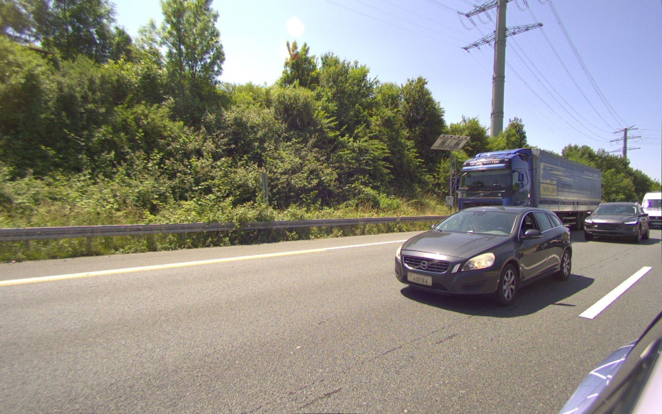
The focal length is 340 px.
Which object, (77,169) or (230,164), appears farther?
(230,164)

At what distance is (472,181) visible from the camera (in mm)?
16485

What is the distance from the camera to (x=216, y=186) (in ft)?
48.5

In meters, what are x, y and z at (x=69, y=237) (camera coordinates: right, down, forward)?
(-7.36, 0.95, 9.78)

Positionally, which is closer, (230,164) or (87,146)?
(87,146)

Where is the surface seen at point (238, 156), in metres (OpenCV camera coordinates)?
(-5.18, -2.60, 20.05)

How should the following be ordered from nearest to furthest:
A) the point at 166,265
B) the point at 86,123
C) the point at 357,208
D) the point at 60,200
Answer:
the point at 166,265, the point at 60,200, the point at 86,123, the point at 357,208

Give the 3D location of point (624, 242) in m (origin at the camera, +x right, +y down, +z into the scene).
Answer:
(11.87, 1.51, 13.65)

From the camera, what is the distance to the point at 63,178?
1254cm

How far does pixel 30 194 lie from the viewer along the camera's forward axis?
433 inches

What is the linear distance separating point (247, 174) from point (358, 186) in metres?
7.63

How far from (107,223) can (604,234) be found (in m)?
19.2

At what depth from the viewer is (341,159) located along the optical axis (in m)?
22.6

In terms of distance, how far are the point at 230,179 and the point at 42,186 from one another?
6889 millimetres

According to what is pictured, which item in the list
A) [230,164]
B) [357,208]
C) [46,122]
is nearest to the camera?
[46,122]

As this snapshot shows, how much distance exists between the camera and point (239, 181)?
1618 centimetres

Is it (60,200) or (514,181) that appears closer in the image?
(60,200)

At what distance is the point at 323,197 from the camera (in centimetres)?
1929

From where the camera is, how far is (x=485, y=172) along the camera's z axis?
15.2m

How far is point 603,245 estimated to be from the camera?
12.5 metres

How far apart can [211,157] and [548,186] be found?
1627 centimetres

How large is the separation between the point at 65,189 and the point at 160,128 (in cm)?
542

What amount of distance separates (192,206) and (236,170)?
447 cm
